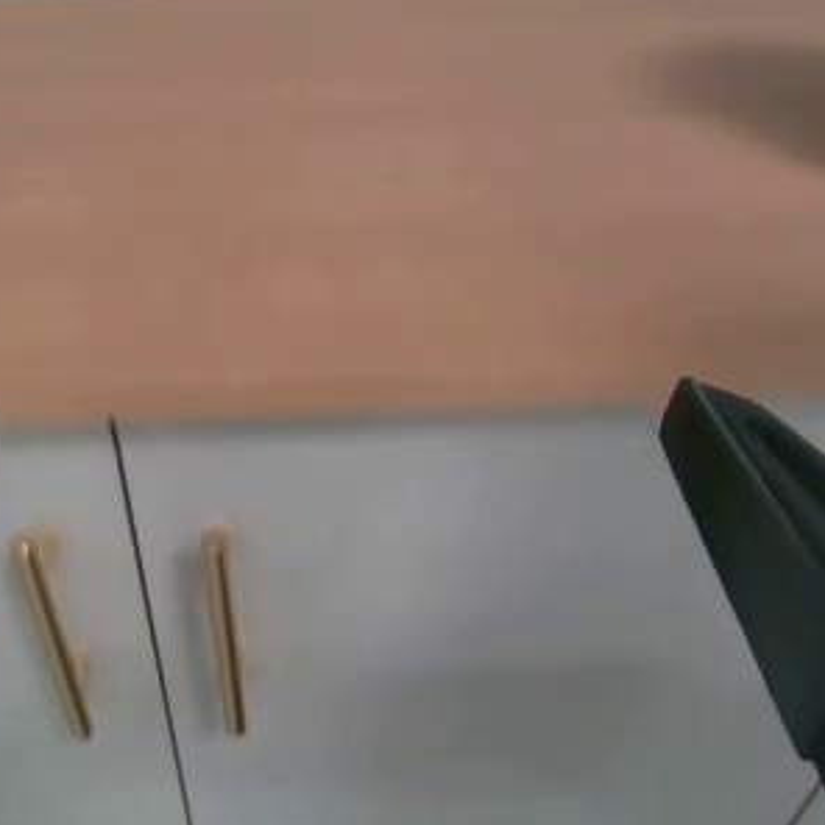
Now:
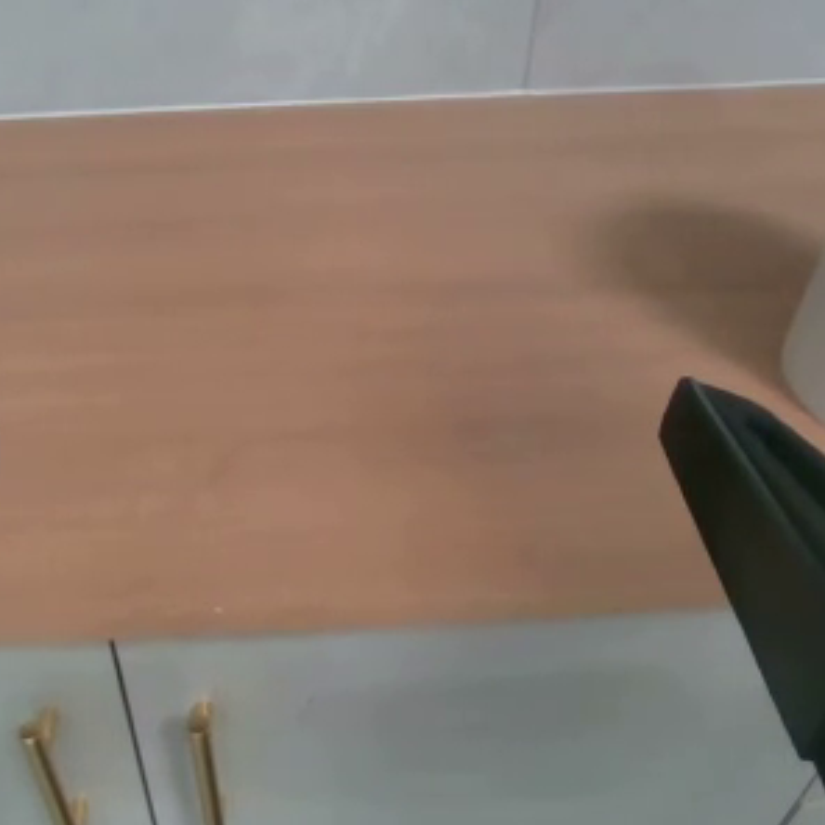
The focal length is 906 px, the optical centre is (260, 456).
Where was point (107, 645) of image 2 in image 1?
[108, 434]
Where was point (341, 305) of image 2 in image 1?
[378, 127]
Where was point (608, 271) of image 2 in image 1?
[676, 99]
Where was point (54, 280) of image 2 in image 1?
[65, 111]
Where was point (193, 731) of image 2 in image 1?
[207, 554]
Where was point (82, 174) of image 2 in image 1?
[100, 30]
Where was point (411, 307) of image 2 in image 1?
[456, 129]
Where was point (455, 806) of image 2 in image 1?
[503, 673]
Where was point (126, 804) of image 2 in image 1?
[134, 655]
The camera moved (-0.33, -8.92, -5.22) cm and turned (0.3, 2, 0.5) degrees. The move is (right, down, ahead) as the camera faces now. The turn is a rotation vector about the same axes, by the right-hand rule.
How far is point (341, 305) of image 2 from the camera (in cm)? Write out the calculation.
Same point in image 1: (378, 127)
Lens distortion: small
With the camera's turn undone = (378, 127) rotated by (-0.3, -2, -0.5) degrees = (343, 133)
Disparity in y = 133 - 305 = -172 px
Pixels from centre = 133 - 456 = -323 px
Depth = (focal length * move down - pixels from centre * move ahead) / disparity = (906 * (-8.92) - (-323) * (-5.22)) / (-172) = (-8081.52 - 1686.06) / (-172) = -9767.58 / (-172) = 56.8 cm
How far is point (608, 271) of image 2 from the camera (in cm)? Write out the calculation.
Same point in image 1: (676, 99)
Lens distortion: small
With the camera's turn undone = (676, 99) rotated by (-0.3, -2, -0.5) degrees = (634, 106)
Disparity in y = 106 - 271 = -165 px
Pixels from centre = 106 - 456 = -350 px
Depth = (focal length * move down - pixels from centre * move ahead) / disparity = (906 * (-8.92) - (-350) * (-5.22)) / (-165) = (-8081.52 - 1827) / (-165) = -9908.52 / (-165) = 60.1 cm
